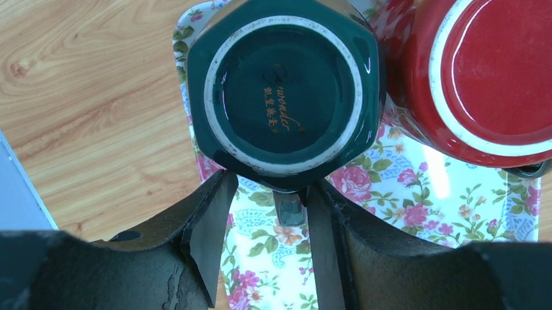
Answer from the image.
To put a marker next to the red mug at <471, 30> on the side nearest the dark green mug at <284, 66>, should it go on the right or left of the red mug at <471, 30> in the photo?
left
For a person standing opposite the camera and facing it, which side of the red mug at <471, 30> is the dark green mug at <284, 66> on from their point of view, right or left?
right
